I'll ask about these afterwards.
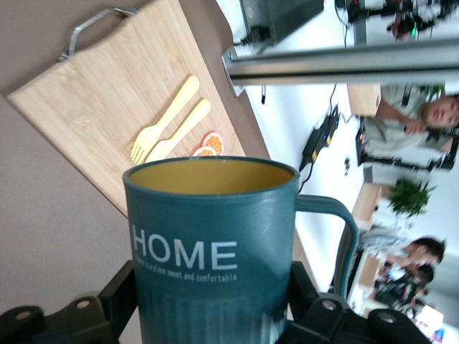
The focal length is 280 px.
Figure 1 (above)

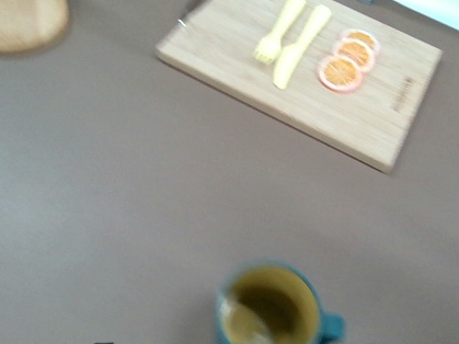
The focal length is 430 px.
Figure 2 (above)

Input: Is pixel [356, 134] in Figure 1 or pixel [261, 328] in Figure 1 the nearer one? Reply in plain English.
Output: Pixel [261, 328] in Figure 1 is nearer the lens.
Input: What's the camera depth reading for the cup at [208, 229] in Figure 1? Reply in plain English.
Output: 9.7 cm or so.
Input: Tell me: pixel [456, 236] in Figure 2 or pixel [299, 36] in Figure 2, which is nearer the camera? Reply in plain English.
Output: Pretty sure it's pixel [456, 236] in Figure 2.
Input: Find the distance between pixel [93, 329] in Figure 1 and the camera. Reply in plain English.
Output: Estimated at 8.9 cm.
